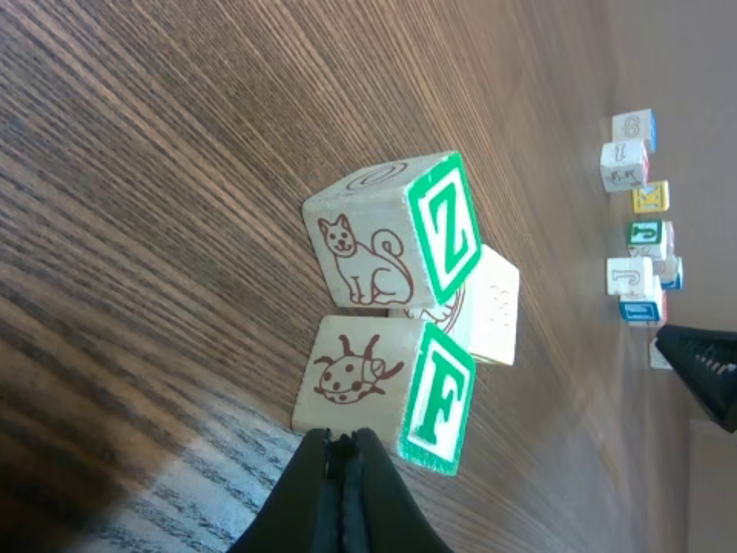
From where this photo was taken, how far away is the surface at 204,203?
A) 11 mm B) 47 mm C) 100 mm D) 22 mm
C

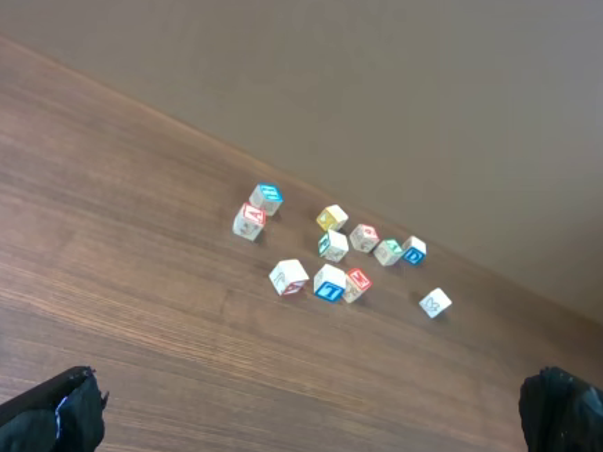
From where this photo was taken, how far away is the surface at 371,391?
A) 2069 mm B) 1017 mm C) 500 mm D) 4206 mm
C

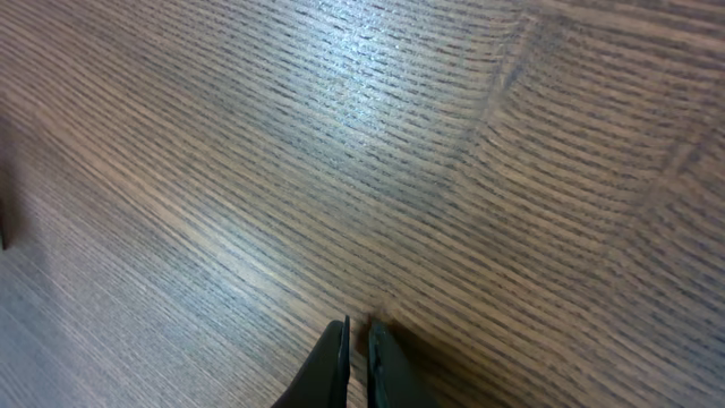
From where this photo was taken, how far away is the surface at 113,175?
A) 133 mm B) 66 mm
A

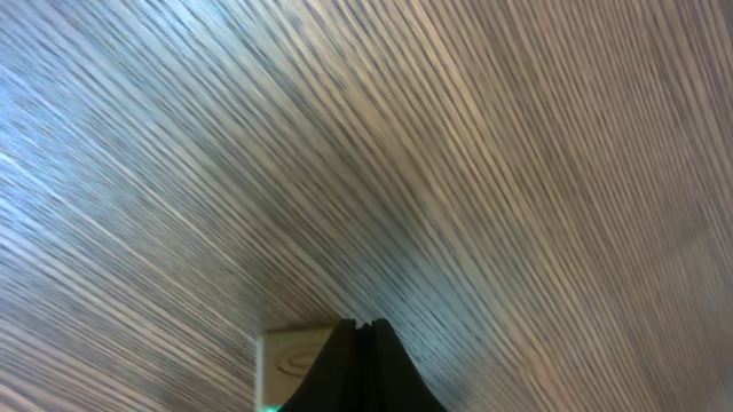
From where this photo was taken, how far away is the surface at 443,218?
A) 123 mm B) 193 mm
A

